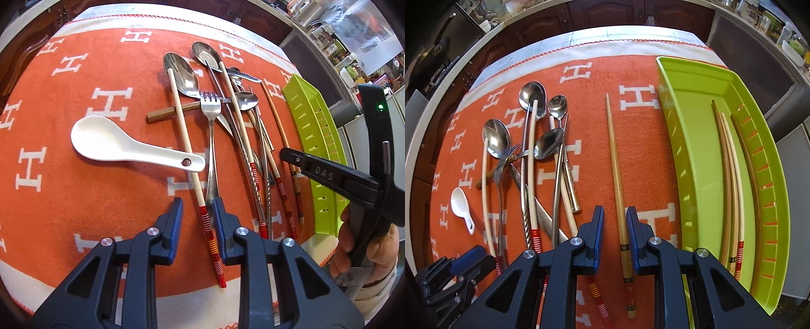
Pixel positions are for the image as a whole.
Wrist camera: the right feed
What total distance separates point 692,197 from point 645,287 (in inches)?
3.58

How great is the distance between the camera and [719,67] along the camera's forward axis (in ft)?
0.422

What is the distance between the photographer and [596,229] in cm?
9.2

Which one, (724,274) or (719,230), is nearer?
(724,274)

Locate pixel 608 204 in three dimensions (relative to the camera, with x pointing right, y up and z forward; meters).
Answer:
(-0.005, -0.028, 0.136)

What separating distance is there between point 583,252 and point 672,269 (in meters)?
0.046

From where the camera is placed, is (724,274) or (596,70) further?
(596,70)

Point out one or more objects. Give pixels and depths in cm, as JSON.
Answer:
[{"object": "brown chopstick", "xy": [616, 182], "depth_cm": 13.8}]

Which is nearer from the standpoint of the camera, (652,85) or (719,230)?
(719,230)

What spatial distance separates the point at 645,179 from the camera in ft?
0.463

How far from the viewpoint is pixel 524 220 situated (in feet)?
0.415

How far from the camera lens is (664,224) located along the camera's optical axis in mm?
127

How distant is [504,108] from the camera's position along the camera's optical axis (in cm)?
19.0

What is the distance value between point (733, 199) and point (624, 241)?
116mm

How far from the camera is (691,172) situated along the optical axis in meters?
0.094

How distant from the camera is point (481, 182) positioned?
14.8cm

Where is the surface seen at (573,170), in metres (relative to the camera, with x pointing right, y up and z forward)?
(-0.040, 0.003, 0.148)

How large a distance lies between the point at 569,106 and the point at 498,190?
13.0cm
